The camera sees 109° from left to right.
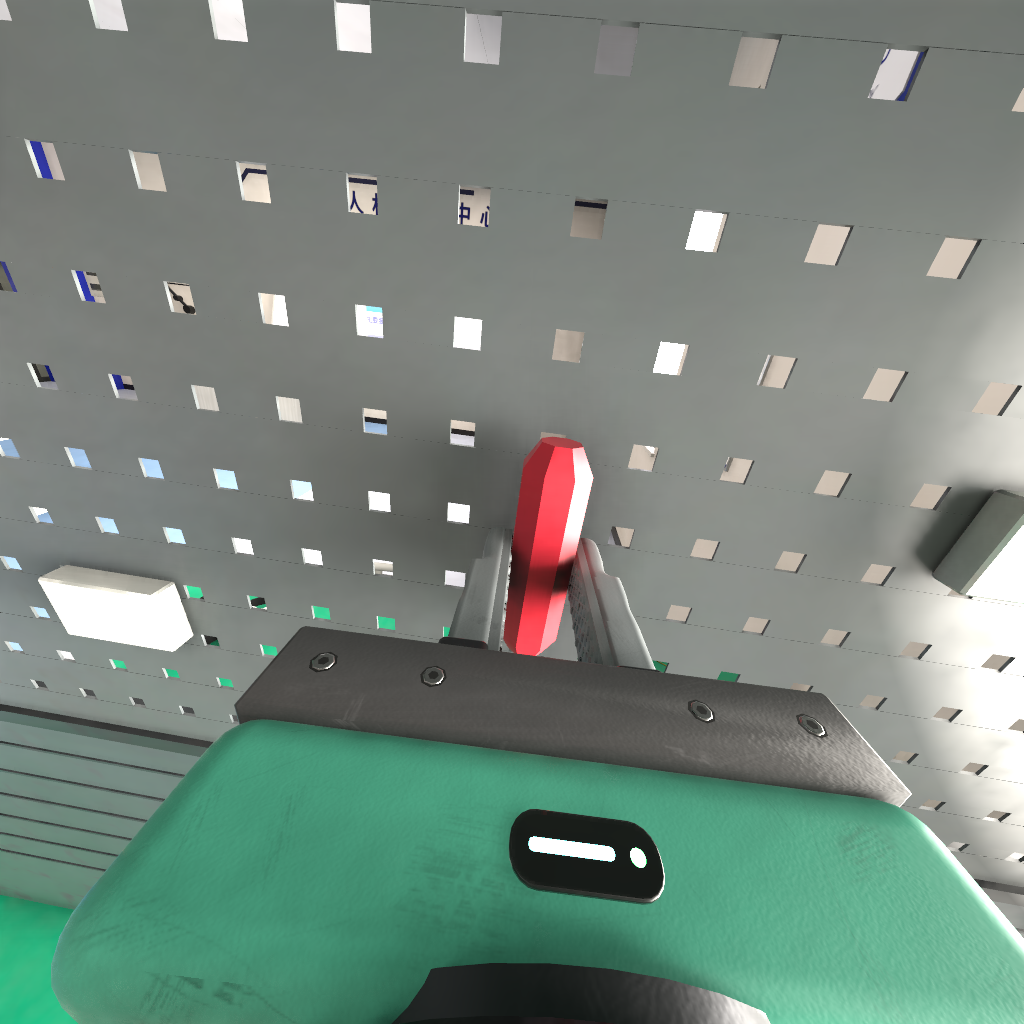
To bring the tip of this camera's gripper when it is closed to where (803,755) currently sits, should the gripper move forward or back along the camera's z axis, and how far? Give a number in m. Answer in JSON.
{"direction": "back", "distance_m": 0.102}

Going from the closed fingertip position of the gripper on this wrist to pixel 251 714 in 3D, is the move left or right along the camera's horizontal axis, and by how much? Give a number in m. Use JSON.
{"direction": "left", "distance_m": 0.055}

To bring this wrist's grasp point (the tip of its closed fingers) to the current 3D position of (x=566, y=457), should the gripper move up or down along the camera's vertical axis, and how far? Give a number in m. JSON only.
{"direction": "up", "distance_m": 0.037}

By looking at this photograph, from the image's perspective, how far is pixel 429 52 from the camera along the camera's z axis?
0.110 metres

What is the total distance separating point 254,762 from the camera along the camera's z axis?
50 mm

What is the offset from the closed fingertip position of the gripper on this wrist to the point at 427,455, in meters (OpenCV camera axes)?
(-0.051, -0.044, 0.003)

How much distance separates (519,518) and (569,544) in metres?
0.022

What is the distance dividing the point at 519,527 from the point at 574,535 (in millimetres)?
22

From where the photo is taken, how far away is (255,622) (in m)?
0.225

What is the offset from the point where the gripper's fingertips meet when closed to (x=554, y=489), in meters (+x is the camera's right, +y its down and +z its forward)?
(0.002, -0.026, -0.036)

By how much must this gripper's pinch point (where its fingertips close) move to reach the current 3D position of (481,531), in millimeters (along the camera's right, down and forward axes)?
(-28, -8, 17)

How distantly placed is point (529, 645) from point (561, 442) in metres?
0.089

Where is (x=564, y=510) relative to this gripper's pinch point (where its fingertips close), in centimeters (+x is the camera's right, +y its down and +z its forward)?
(0.6, -1.9, -3.3)

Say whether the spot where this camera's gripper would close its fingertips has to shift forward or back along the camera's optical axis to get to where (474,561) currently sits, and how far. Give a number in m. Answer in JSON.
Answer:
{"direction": "back", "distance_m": 0.034}

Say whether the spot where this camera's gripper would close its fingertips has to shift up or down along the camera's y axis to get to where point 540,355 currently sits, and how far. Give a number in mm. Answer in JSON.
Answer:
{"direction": "up", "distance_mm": 80}

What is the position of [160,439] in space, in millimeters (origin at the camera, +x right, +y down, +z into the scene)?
(-172, -35, 177)

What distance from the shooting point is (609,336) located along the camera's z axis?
0.138 meters

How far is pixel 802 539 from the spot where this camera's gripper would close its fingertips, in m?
0.120

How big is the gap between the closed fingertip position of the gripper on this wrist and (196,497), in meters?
0.182

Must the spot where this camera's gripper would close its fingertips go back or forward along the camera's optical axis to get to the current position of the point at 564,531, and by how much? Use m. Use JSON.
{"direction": "back", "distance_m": 0.030}
